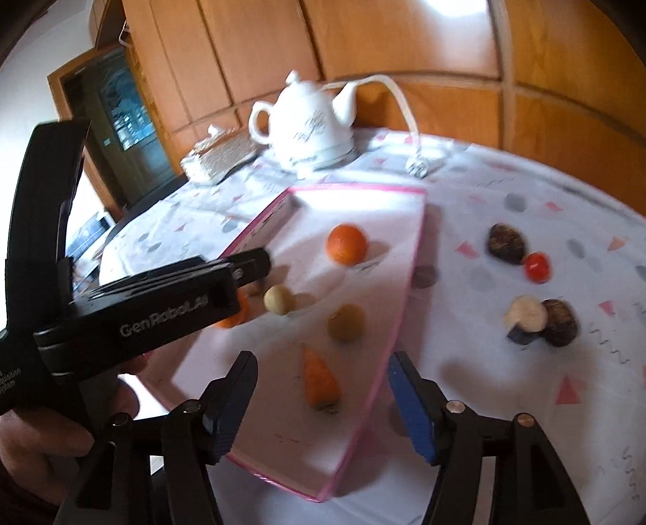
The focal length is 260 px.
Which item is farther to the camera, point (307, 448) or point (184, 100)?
point (184, 100)

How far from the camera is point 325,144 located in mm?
412

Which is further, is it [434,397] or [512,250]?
[512,250]

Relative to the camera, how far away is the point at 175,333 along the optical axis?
78 mm

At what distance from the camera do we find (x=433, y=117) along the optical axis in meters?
0.39

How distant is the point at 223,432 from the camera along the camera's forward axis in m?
0.07

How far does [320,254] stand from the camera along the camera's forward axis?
10.32 inches

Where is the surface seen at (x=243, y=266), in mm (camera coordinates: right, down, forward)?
(-43, 2, 136)

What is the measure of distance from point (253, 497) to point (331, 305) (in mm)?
159

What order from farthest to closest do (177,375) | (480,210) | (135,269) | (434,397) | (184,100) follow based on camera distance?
(184,100) → (135,269) → (480,210) → (177,375) → (434,397)

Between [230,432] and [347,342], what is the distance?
12.2 cm

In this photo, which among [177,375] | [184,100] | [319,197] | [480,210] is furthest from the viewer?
[184,100]

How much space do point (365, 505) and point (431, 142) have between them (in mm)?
487

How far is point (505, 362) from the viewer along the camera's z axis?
0.462 ft

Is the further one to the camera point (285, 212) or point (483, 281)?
point (285, 212)

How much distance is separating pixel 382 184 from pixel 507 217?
0.17 metres

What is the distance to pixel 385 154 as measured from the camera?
44.3 cm

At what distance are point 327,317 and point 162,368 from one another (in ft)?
0.53

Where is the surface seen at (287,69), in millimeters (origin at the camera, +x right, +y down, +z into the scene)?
(-85, -476, 503)

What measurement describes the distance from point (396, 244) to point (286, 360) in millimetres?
151

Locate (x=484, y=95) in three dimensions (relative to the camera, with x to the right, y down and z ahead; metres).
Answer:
(0.266, -0.286, 0.301)

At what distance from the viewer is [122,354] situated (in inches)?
2.43

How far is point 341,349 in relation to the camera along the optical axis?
0.583ft
